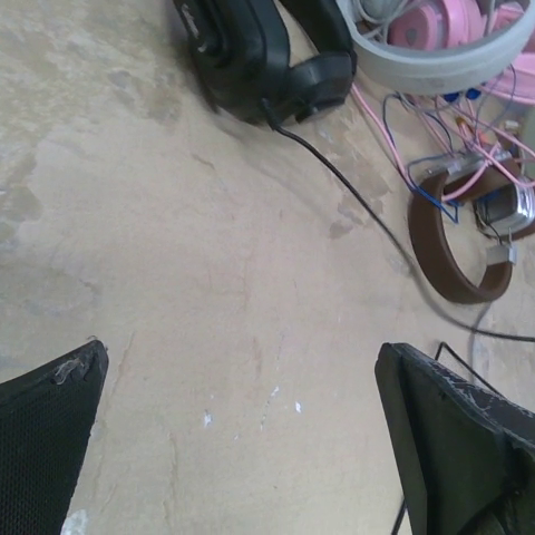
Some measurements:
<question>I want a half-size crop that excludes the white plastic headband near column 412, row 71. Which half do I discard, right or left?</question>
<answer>Right.</answer>
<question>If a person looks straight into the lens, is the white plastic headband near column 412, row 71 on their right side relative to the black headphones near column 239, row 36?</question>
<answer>No.</answer>
